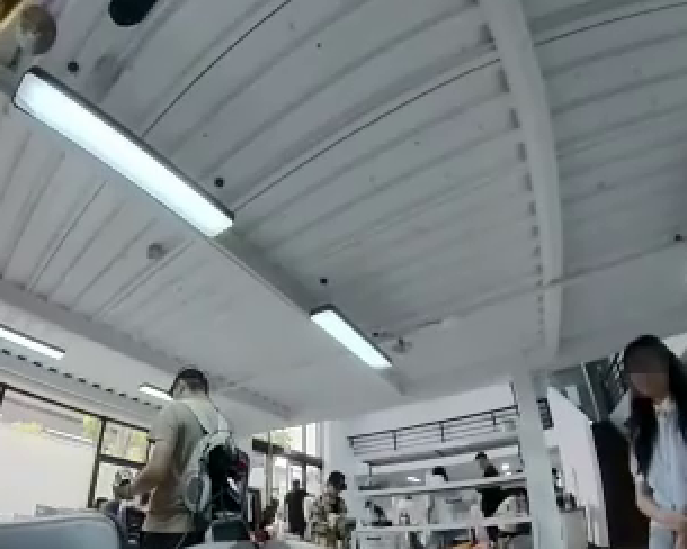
Operator: Quick one: the spot at pixel [325, 417] or the spot at pixel [381, 136], which is farther out from the camera?
Robot: the spot at pixel [325, 417]
Operator: How far off is the spot at pixel [341, 356] from the spot at pixel [381, 136]? Roughly is fine. Don't use digits.
Robot: two hundred fifty-five centimetres
Operator: Is the spot at pixel [122, 295] farther from the camera than the spot at pixel [341, 356]? Return a boolean.
Robot: false
Operator: So how far is the spot at pixel [122, 295] from the spot at pixel [325, 417]? Roughly is fine. Don't use digits.
Robot: three hundred fifty-one centimetres
Operator: What's the camera's distance to the spot at pixel [348, 156]? Roughly is fine. Don't use digits.
Robot: two hundred nine centimetres
Operator: need distance the spot at pixel [546, 500] to the spot at pixel [348, 156]
Roughly is fine. Don't use digits.
Robot: three hundred fifty-seven centimetres
